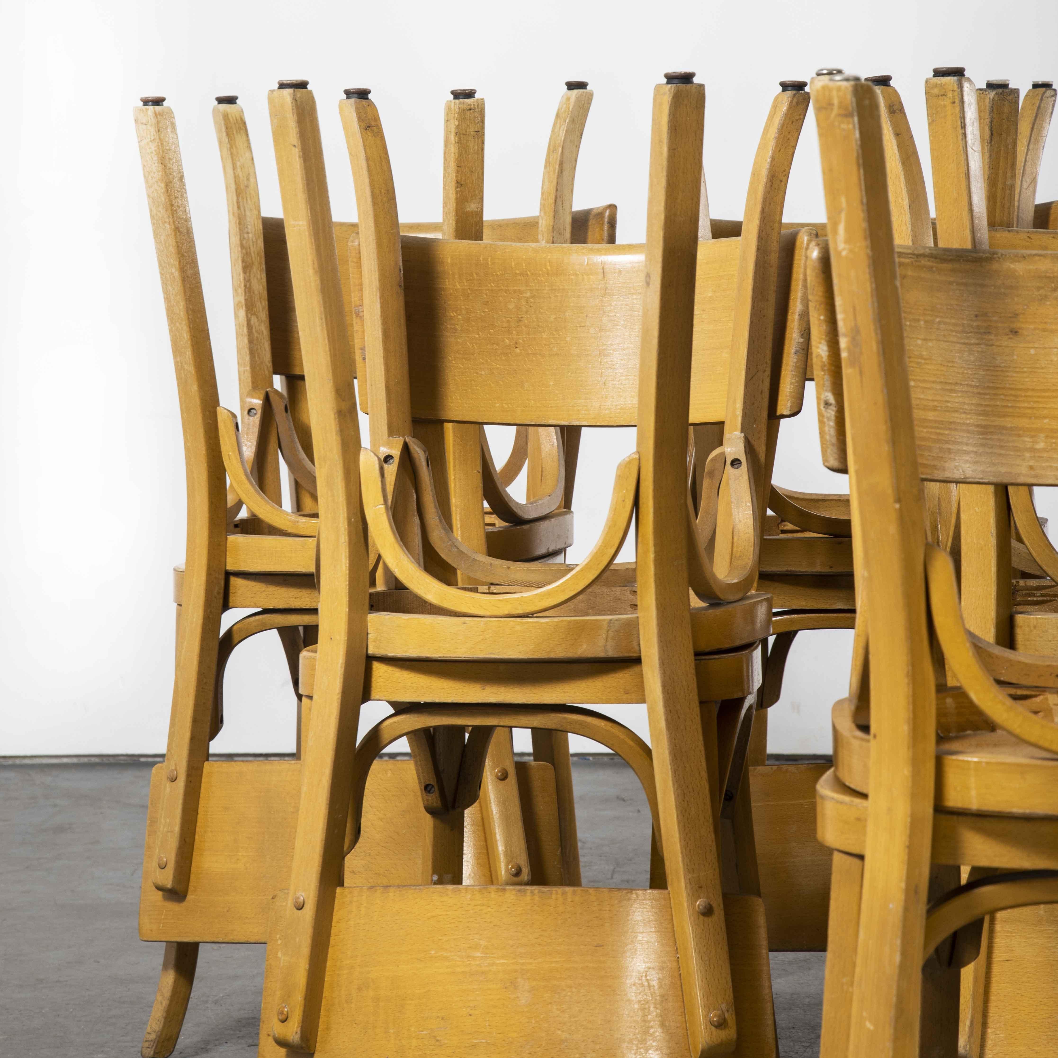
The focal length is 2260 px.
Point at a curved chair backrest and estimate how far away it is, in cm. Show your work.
Location: (570, 315)
Edge pixels: (367, 331), (786, 296)
Span in pixels = √((786 − 367)² + (331 − 296)²) = 420 px
Actual span ≈ 37.5 cm
Distance from the camera = focal length × actual span / span in pixels = 2260 × 37.5 / 420 = 201.8 cm
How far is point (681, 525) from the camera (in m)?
1.864
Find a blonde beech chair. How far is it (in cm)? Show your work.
Location: (527, 616)
Edge pixels: (520, 1045), (675, 75)
Span in pixels = √((675 − 520)² + (1045 − 75)²) = 982 px
Actual span ≈ 83.2 cm
Distance from the camera = focal length × actual span / span in pixels = 2260 × 83.2 / 982 = 191.5 cm
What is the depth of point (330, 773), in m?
1.893
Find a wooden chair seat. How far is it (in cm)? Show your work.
Location: (536, 658)
Edge pixels: (302, 665), (755, 649)
Span in pixels = √((755 − 302)² + (665 − 649)²) = 453 px
Actual span ≈ 38.0 cm
Distance from the camera = focal length × actual span / span in pixels = 2260 × 38.0 / 453 = 189.6 cm
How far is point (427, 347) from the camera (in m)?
2.022
